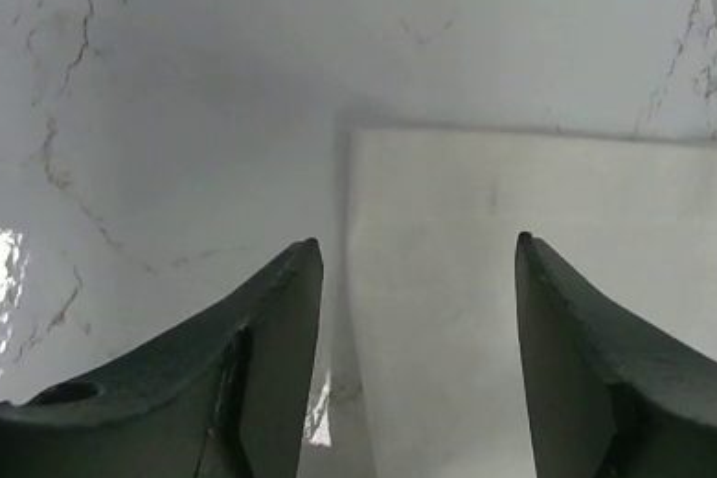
> Current distance from fingertips to the white cloth @ <716, 239> (cm)?
13.2 centimetres
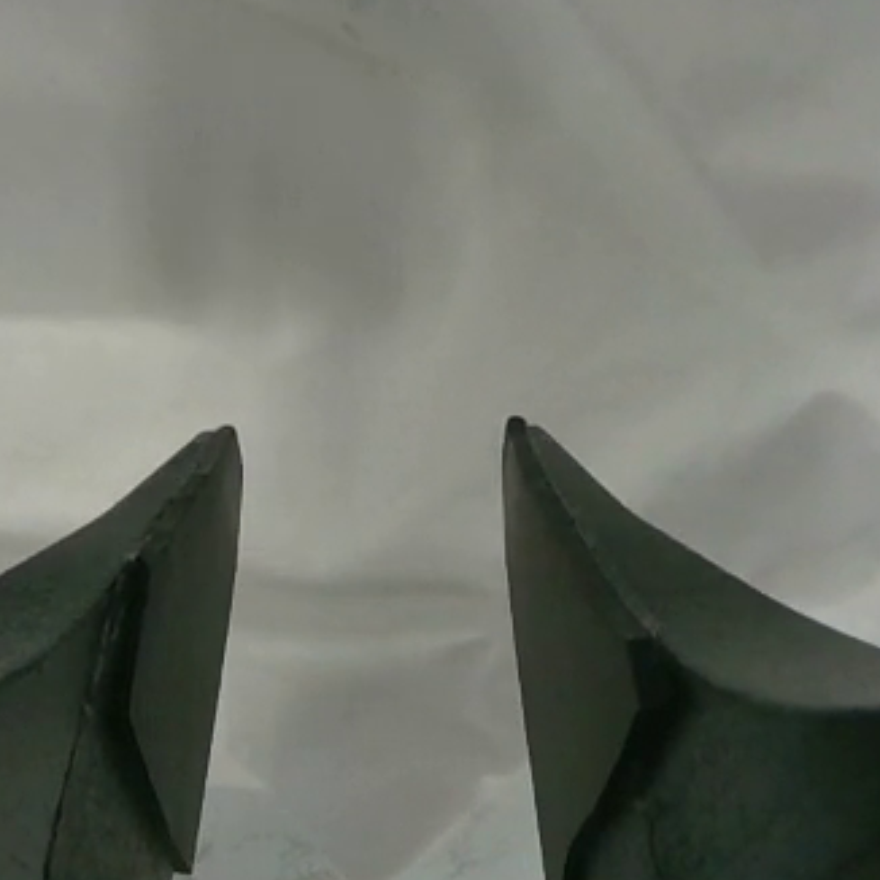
> Current distance from fingertips to the white cloth @ <71, 68> (cm)?
7.0 centimetres
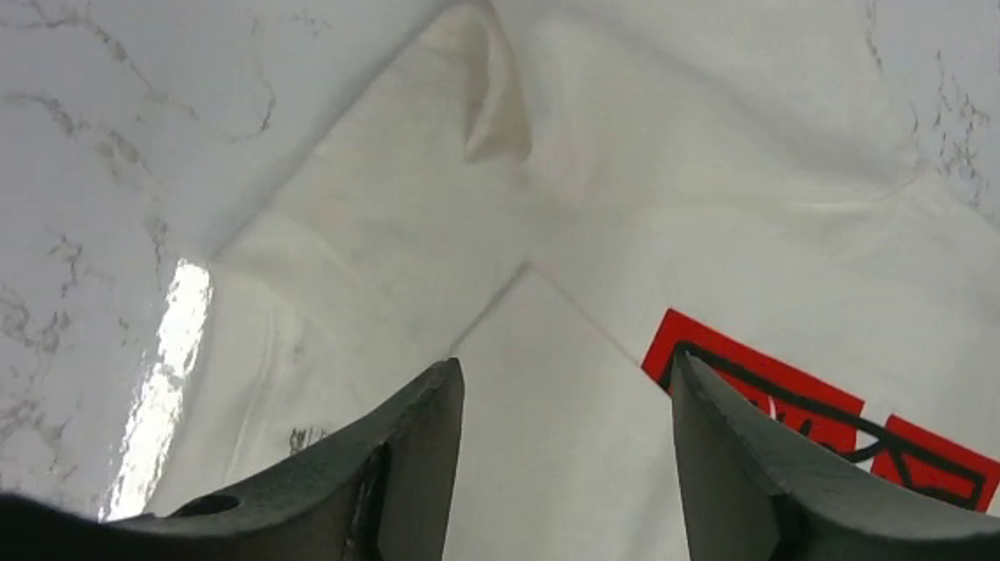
> Current distance from fingertips to the cloth @ <664, 128> (cm)?
18.2 centimetres
